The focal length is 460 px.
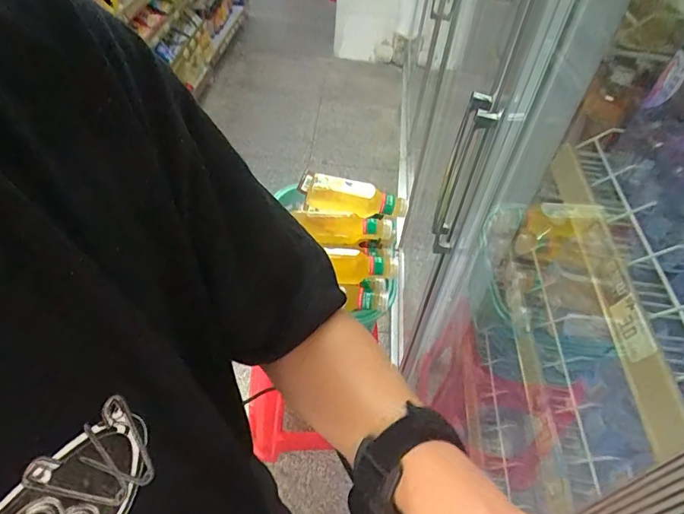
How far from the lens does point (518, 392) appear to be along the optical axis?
1.027m

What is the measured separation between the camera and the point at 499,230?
1027mm

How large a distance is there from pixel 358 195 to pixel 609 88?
46.4 centimetres

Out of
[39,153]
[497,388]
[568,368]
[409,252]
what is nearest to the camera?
[39,153]

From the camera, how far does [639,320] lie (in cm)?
50.1

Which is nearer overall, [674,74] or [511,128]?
[674,74]

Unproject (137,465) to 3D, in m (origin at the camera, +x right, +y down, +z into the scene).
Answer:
(-0.100, 0.102, 0.225)

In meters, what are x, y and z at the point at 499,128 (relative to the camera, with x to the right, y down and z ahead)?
(0.255, -0.207, 0.749)

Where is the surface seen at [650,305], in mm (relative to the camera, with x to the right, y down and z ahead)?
(370, 58, 554)

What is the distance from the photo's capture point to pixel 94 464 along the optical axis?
20.3cm

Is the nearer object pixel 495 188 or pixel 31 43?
pixel 31 43

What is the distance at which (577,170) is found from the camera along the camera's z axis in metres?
0.792

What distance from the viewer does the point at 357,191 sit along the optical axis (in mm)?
934

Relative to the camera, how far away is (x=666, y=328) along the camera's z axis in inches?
20.71

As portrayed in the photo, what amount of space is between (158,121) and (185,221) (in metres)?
0.052

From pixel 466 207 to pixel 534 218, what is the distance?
160 mm

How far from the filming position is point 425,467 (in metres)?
0.239

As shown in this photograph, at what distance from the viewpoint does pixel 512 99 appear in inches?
28.04

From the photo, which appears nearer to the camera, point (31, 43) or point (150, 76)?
point (31, 43)

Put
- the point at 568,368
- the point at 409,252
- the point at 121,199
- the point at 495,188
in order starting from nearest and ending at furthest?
the point at 121,199
the point at 568,368
the point at 495,188
the point at 409,252

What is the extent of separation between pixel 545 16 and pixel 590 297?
19.78 inches

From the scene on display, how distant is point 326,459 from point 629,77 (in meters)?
1.166

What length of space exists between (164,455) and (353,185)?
0.740m
